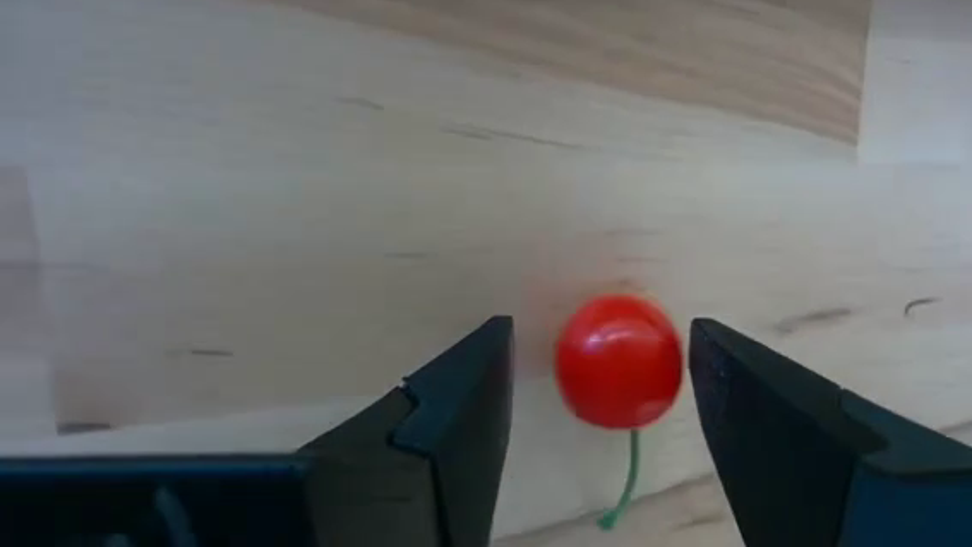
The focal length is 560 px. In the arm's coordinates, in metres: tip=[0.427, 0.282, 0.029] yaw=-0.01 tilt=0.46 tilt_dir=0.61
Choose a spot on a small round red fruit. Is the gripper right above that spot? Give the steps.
Small round red fruit: pixel (619, 348)
Spot straight below the gripper: (587, 332)
Error right in the image ≈ 0.006 m
Error up in the image ≈ -0.004 m
Image right, in the arm's axes = (cos(yaw), sin(yaw)) = (cos(-0.01), sin(-0.01)) = (1.000, -0.010)
Image up, in the arm's axes = (-sin(yaw), cos(yaw)) = (0.010, 1.000)
Move = error right × image right + error up × image up = 0.006 × (1.000, -0.010) + (-0.004) × (0.010, 1.000) = (0.006, -0.004) m
Target = tip + move = (0.427, 0.282) + (0.006, -0.004) = (0.433, 0.278) m
Length of the move = √(0.006² + (-0.004)²) = 0.007 m
Lined up (within 0.02 m)? 0.007 < 0.02, so yes
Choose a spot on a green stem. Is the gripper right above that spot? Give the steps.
Green stem: pixel (607, 522)
Spot straight below the gripper: (587, 332)
Error right in the image ≈ 0.012 m
Error up in the image ≈ -0.052 m
Image right, in the arm's axes = (cos(yaw), sin(yaw)) = (cos(-0.01), sin(-0.01)) = (1.000, -0.010)
Image up, in the arm's axes = (-sin(yaw), cos(yaw)) = (0.010, 1.000)
Move = error right × image right + error up × image up = 0.012 × (1.000, -0.010) + (-0.052) × (0.010, 1.000) = (0.011, -0.052) m
Target = tip + move = (0.427, 0.282) + (0.011, -0.052) = (0.438, 0.230) m
Length of the move = √(0.011² + (-0.052)²) = 0.053 m
Lined up (within 0.02 m)? 0.053 ≥ 0.02, so no
